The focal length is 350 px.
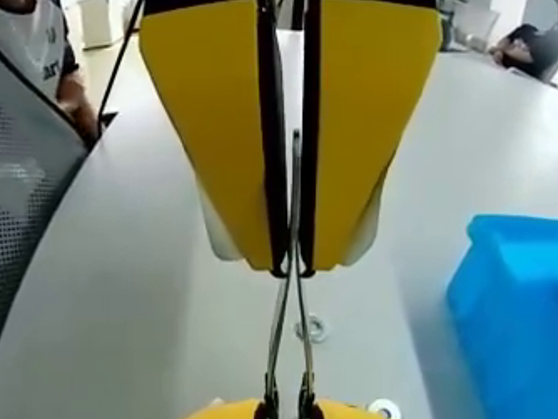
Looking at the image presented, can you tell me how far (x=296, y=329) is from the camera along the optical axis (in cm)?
16.3

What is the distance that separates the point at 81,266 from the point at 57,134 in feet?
0.432

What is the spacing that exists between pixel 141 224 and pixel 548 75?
7.887 ft

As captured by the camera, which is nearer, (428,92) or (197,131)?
(197,131)

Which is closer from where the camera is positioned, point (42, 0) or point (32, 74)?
point (32, 74)

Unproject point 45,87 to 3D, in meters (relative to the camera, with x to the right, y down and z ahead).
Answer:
(-0.192, -0.106, 0.234)

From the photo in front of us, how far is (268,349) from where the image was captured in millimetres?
153

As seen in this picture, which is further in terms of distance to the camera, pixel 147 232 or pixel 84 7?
pixel 84 7

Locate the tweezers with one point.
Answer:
[279,323]

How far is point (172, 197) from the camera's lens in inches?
9.26

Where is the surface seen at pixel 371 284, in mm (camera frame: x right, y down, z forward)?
(51, 41, 187)

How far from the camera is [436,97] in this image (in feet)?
1.468

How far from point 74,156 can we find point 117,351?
0.192 meters

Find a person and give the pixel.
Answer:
(24,22)

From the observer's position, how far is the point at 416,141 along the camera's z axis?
32.9 centimetres

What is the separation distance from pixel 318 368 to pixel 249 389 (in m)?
0.033

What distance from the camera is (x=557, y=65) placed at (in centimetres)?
154.7

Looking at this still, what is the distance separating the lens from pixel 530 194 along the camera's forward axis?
0.913 ft

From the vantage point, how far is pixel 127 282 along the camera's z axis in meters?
0.177
